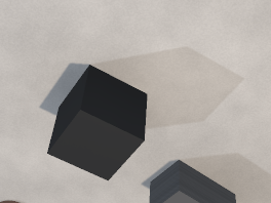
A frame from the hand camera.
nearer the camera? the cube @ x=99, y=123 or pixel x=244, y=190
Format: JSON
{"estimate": "cube @ x=99, y=123"}
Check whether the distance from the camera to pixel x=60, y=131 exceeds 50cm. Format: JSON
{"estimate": false}
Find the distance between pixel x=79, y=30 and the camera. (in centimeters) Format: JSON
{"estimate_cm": 23.1}
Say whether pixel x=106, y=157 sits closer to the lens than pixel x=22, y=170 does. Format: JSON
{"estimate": true}
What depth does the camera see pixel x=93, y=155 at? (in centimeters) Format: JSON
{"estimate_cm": 23.6}
